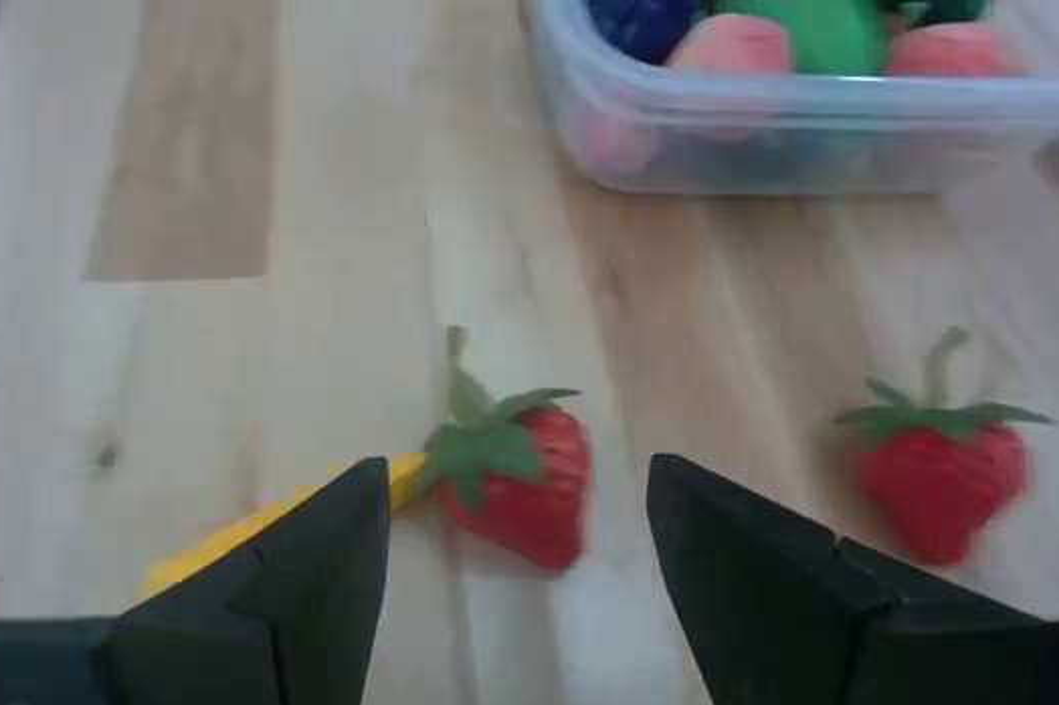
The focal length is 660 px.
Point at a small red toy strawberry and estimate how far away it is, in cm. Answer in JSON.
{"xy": [944, 461], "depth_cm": 13.9}
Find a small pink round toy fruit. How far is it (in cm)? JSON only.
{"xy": [952, 49], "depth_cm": 17.2}
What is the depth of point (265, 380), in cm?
16.0
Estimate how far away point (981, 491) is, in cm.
13.8
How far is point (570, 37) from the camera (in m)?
0.158
